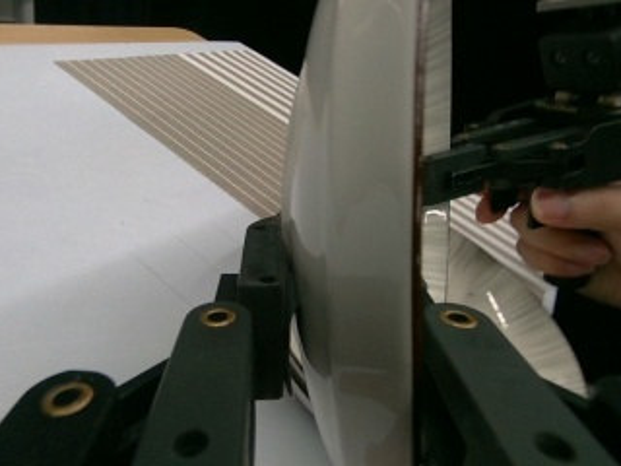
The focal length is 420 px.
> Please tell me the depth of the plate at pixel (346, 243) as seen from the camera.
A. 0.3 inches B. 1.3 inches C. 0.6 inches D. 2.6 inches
D
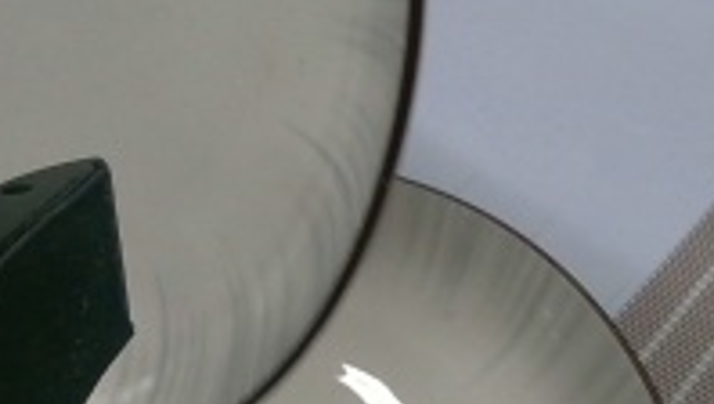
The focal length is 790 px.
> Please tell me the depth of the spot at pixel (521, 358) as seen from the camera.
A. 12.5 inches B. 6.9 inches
B
